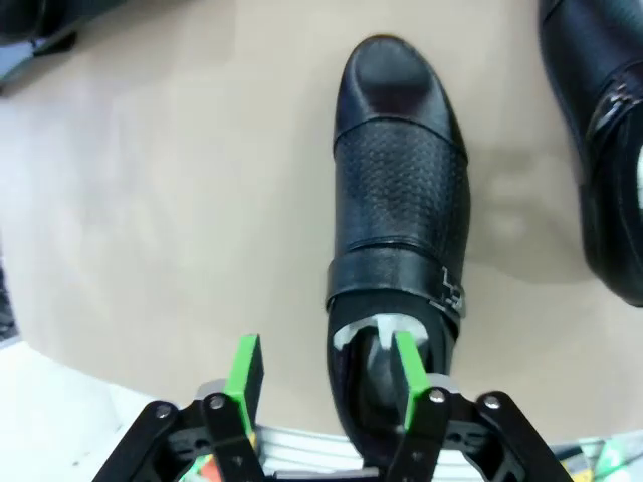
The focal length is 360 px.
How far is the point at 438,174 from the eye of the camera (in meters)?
0.195

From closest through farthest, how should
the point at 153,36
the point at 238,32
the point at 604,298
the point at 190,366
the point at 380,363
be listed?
the point at 380,363 → the point at 604,298 → the point at 238,32 → the point at 153,36 → the point at 190,366

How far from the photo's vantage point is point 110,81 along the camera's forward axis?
0.298m

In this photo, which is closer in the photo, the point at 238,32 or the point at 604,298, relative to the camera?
the point at 604,298

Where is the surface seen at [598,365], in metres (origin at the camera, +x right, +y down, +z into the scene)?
(0.226, 0.094, 0.226)

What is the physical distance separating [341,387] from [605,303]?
21.0cm

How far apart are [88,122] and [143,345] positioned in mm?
247

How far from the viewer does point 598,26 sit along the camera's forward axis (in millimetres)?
141

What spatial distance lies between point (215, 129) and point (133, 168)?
0.326ft

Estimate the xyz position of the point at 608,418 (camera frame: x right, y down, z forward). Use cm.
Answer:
(25.8, 15.2, 22.8)

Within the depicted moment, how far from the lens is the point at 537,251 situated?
22.8 cm

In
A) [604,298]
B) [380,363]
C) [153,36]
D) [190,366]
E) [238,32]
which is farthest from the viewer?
[190,366]

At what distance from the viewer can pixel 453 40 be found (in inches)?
8.42

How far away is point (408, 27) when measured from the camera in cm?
22.1

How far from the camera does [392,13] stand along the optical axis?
0.221 m

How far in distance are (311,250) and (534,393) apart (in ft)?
0.712

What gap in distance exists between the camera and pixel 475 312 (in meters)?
0.249

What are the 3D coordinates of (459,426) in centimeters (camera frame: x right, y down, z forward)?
(3.9, 5.0, 9.0)

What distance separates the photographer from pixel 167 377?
0.349 metres

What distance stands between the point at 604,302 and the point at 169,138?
1.254ft

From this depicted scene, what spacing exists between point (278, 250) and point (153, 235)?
0.128 meters

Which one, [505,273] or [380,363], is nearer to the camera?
[380,363]
